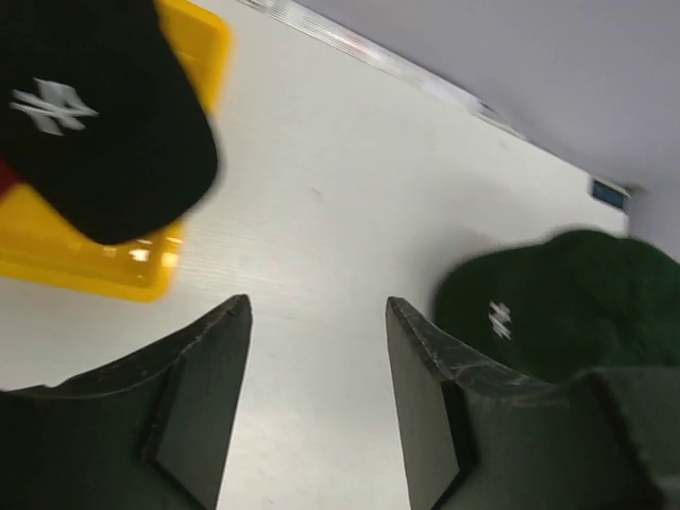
If the two vertical halves of the frame changed places, would the part of the yellow tray at (44, 250) be found to the left of the centre line?
A: no
B: yes
=> A
Relative to the green cap at (584, 300), is a rightward gripper move in the camera view a move toward or away from it?
A: away from
B: toward
=> B
Ranking the objects by how close they appear to the image's bottom edge, closest first, does the green cap at (584, 300) rank above the black hat at (104, 130)?
A: yes
B: no
=> A
Where would you grab the yellow tray at (44, 250), its right or left side, to pull it in toward the middle of the image?
A: left
B: right
=> B
If I tell a helper to swap the black hat at (104, 130) with the green cap at (584, 300), in which direction would they carry the green cap at (584, 300) across the image, right or left?
A: right
B: left
=> B
Measuring distance in pixels from the image's bottom edge, which of the green cap at (584, 300) or the black hat at (104, 130) is closer?
A: the green cap
B: the black hat
=> A
